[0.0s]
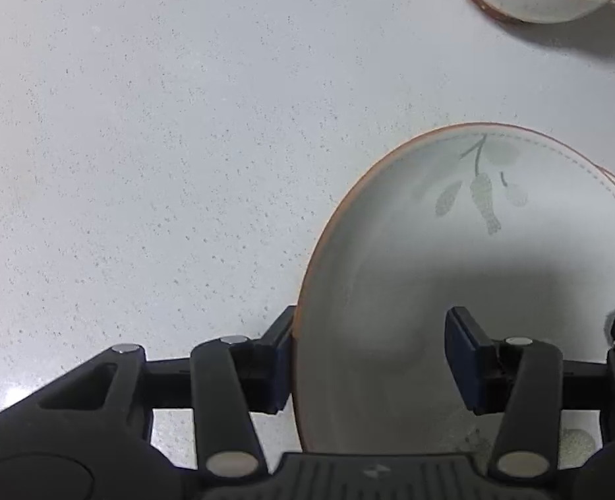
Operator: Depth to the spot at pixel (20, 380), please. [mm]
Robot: 190 mm.
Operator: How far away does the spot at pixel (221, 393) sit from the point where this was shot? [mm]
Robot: 86 mm.
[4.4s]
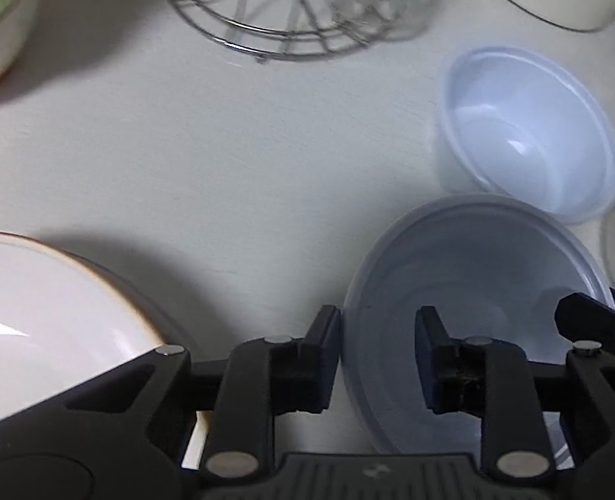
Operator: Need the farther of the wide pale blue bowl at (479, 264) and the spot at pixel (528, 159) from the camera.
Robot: The spot at pixel (528, 159).
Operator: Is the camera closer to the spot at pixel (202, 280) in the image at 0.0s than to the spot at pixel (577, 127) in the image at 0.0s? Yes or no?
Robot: Yes.
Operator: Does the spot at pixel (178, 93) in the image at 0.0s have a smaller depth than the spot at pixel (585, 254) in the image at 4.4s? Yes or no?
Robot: No.
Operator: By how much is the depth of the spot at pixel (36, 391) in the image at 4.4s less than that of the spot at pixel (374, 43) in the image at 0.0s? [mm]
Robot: 66 mm.
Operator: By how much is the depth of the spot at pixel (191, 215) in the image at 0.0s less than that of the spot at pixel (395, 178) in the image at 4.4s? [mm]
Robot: 45 mm.
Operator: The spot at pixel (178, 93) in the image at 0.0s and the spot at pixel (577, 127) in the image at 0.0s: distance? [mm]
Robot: 226 mm.
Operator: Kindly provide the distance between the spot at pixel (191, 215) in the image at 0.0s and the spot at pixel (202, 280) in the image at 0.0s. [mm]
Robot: 30 mm.
